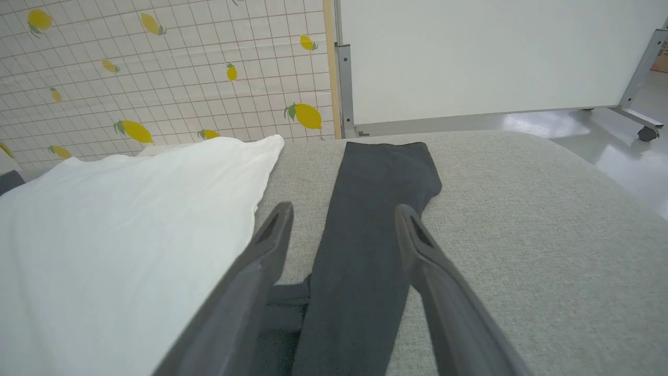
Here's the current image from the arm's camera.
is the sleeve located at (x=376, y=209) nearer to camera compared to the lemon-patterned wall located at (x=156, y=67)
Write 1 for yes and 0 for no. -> 1
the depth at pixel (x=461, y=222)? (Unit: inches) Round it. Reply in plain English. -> The depth of pixel (x=461, y=222) is 8 in.
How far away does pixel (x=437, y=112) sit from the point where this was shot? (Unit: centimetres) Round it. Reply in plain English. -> In camera coordinates, pixel (x=437, y=112) has a depth of 101 cm.
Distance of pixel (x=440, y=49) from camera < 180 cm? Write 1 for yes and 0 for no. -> 1
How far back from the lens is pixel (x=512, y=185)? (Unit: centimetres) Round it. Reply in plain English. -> Looking through the camera, pixel (x=512, y=185) is about 25 cm away.
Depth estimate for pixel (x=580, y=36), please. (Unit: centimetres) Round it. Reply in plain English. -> Pixel (x=580, y=36) is at a depth of 84 cm.
